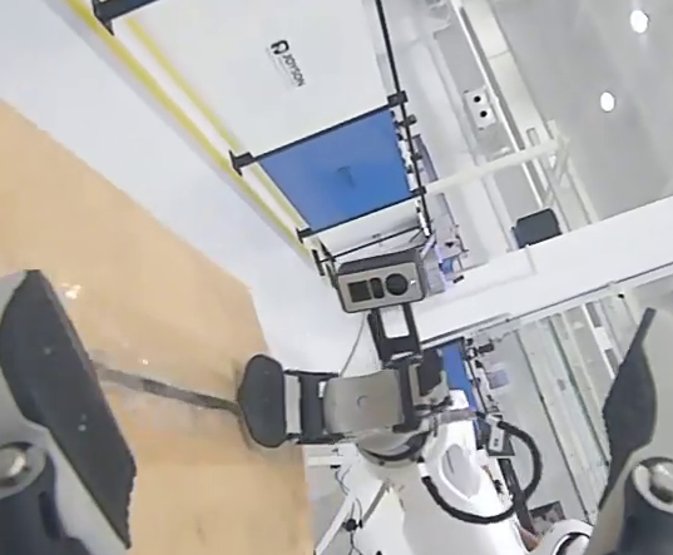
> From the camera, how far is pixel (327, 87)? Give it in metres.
3.34
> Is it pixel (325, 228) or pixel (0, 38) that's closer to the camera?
pixel (0, 38)
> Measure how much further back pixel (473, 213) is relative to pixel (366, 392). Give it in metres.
6.41
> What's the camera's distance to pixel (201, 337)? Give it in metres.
0.36
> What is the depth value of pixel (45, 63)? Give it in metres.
1.95
